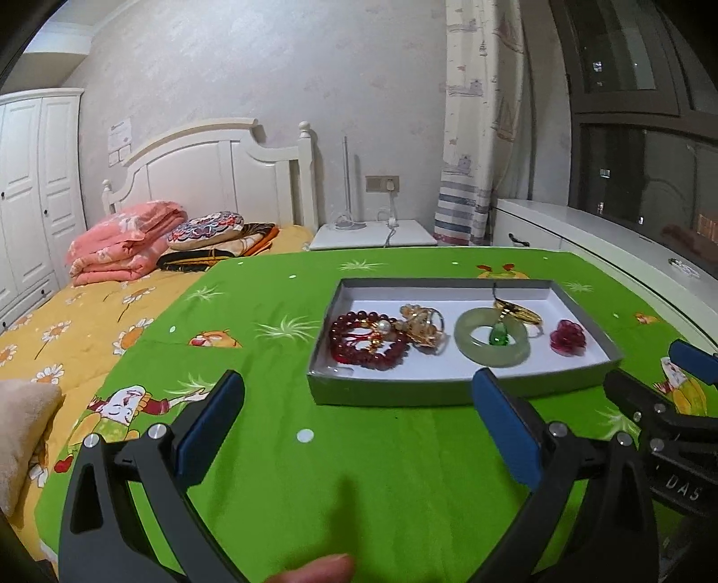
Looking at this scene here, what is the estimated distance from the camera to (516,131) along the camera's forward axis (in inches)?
29.53

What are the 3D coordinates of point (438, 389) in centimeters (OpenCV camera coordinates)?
(5.8, 6.8, 18.6)

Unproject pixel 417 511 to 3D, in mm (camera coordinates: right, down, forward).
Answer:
(35, 129, 125)

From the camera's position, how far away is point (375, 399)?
198 mm

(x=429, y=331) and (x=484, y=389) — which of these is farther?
(x=429, y=331)

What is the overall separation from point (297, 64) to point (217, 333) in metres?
1.467

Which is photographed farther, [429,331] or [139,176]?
[139,176]

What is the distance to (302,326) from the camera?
0.306 m

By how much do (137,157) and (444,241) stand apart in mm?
1873

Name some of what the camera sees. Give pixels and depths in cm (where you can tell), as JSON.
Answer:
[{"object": "green cartoon cloth", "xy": [359, 471], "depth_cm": 15.4}, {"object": "gold bead bracelet", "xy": [422, 325]}, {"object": "dark red bead bracelet", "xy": [370, 343]}, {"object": "white nightstand", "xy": [373, 233], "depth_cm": 121.7}, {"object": "pale jade bangle", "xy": [492, 343]}, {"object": "gold bangle", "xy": [518, 312]}]

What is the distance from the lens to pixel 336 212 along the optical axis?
1.433 metres

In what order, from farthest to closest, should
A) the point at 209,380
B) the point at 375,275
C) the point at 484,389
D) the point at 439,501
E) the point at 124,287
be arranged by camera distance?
the point at 124,287, the point at 375,275, the point at 209,380, the point at 439,501, the point at 484,389

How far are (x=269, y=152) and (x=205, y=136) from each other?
40.7 cm

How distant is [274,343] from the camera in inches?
11.01

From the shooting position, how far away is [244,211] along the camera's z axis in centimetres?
138.7

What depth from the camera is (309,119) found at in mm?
1203

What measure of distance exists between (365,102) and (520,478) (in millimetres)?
1514

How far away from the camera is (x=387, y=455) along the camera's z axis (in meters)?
0.164
